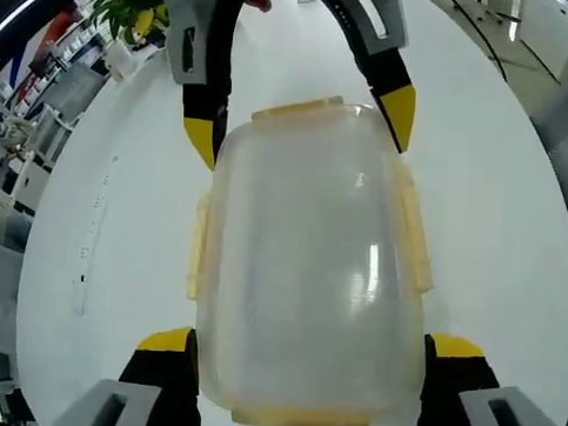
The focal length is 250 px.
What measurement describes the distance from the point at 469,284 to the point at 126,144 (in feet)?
1.69

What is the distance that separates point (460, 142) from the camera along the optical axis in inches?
7.04

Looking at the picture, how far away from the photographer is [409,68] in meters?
0.24

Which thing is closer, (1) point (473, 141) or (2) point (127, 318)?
(1) point (473, 141)

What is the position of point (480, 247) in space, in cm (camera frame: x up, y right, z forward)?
(-2.5, 14.4, 14.0)

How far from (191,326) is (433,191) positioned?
0.23m

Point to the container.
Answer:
[307,270]

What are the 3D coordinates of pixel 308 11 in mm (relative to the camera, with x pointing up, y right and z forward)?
(439, 38, 408)

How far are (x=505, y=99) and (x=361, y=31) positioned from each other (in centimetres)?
23.8

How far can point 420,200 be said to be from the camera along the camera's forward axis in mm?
172

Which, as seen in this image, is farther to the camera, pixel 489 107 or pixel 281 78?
pixel 281 78

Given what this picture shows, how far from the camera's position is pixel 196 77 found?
4.65 inches

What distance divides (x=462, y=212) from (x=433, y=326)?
9.0cm

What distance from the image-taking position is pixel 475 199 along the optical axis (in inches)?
6.11

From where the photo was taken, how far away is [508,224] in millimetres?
136

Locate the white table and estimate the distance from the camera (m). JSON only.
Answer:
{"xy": [505, 258], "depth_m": 0.128}

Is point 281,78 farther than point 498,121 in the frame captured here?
Yes

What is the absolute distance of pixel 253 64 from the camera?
1.120ft

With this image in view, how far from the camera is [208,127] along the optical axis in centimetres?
13.9
